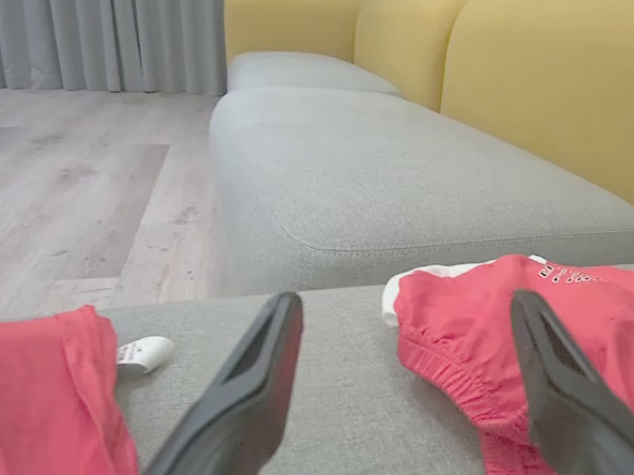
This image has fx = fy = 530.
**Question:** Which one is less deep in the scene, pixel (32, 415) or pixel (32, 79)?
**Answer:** pixel (32, 415)

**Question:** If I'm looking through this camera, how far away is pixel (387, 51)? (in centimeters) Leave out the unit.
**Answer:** 209

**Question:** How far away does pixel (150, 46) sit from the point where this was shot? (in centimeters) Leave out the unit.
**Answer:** 339

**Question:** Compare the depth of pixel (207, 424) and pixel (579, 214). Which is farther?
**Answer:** pixel (579, 214)

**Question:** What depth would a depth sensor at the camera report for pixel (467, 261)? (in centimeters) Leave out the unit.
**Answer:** 59

